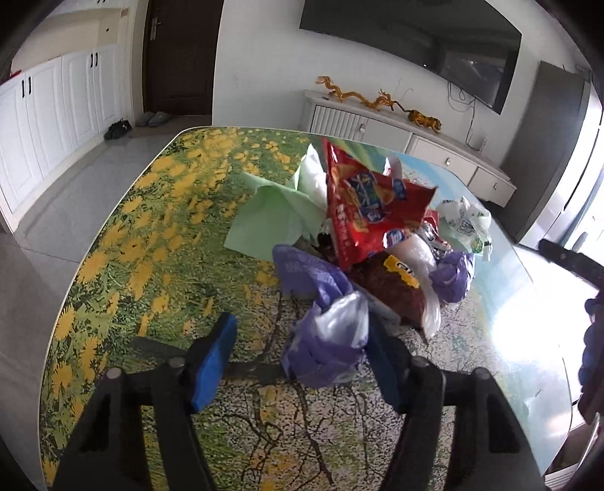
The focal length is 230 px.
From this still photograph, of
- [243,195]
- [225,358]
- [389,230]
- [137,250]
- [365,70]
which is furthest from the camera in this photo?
[365,70]

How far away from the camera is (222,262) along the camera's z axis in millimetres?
169

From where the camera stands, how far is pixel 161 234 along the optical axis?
17.6 cm

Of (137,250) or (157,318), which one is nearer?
(157,318)

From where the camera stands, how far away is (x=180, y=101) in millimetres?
1612

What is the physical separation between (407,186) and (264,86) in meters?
1.45

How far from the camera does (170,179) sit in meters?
0.23

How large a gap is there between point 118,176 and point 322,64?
1388mm

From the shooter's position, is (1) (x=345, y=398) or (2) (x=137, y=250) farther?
(2) (x=137, y=250)

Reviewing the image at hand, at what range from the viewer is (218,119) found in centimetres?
132.3

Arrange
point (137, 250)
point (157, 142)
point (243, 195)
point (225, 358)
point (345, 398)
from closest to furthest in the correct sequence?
point (225, 358), point (345, 398), point (137, 250), point (243, 195), point (157, 142)

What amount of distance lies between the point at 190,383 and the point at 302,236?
140mm

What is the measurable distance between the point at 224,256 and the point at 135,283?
0.244 feet

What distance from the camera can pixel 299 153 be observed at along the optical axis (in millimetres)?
319

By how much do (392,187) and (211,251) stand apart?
0.458 ft

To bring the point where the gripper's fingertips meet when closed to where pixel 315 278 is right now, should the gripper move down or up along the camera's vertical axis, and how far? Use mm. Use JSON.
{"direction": "up", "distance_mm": 22}

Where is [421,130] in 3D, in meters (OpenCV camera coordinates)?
(0.724, -0.740, 1.093)

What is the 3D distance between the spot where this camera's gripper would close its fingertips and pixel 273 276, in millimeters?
46

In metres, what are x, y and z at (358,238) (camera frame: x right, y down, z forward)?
(0.035, -0.009, 0.132)

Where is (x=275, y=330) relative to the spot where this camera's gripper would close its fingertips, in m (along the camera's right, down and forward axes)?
(-0.015, 0.013, 0.010)

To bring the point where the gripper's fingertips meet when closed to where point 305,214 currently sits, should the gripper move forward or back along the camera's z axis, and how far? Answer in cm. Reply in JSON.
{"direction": "forward", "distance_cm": 4.1}

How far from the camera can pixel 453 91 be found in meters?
1.06

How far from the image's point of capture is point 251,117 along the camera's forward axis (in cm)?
131.2

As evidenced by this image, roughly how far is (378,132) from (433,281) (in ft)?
4.09

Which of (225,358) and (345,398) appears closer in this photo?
(225,358)

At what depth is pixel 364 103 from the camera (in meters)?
1.13

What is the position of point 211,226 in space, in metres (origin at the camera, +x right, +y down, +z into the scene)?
(-0.077, -0.025, 0.192)
